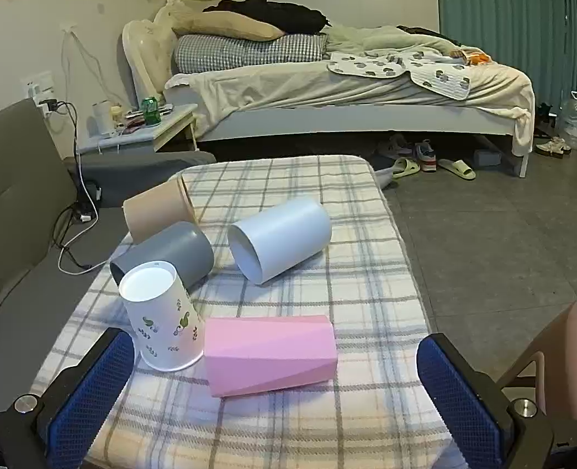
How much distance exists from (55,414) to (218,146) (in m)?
1.97

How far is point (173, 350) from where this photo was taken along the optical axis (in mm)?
269

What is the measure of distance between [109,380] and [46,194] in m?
1.05

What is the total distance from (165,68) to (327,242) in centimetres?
170.9

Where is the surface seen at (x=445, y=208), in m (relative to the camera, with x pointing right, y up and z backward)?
(0.705, 0.115, -1.408)

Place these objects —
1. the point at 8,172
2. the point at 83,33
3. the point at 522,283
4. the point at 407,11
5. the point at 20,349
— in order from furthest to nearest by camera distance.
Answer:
1. the point at 407,11
2. the point at 83,33
3. the point at 522,283
4. the point at 8,172
5. the point at 20,349

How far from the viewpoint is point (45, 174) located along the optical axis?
85.7 centimetres

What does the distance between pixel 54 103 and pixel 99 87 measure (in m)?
0.42

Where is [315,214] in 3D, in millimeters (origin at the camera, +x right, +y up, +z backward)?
(29, 22, -373)

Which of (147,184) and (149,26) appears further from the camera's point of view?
(149,26)

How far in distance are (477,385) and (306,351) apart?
0.568 ft

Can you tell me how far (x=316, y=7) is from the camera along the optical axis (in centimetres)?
248.7

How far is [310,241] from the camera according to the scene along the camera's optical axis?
1.211 feet

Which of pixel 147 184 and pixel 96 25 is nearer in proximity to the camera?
pixel 147 184

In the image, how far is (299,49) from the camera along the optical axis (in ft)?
5.25

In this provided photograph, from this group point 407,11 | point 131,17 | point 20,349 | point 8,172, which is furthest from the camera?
point 407,11

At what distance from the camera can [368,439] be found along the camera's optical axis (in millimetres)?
211

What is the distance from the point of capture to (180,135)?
59.10 inches

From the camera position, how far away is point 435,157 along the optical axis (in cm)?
175.4

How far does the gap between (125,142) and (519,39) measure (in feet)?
11.46

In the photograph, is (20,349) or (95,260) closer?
(20,349)

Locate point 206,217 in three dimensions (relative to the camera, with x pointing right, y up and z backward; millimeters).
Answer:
(-124, 25, -507)

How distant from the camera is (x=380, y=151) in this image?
1.90 metres
